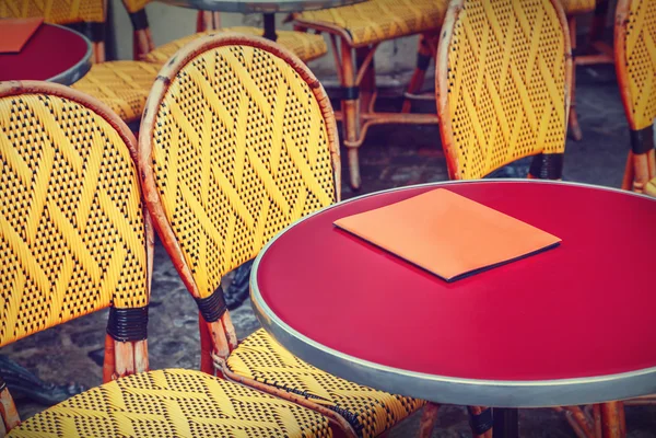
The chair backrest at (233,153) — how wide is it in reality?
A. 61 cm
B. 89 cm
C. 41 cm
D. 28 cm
C
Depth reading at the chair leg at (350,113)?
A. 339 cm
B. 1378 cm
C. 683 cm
A
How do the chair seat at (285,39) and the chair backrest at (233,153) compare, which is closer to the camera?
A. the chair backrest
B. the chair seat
A
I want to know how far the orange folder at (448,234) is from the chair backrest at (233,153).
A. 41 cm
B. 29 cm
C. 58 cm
A
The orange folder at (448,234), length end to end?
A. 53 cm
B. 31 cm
B
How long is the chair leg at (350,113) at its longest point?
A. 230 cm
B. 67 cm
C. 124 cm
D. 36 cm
D
